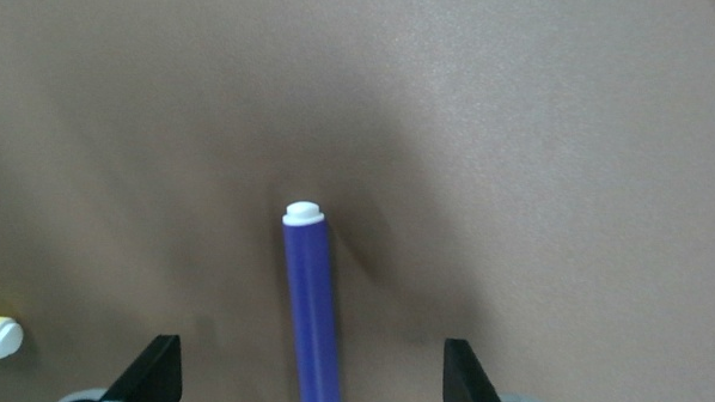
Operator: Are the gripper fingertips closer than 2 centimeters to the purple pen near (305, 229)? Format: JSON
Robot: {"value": false}
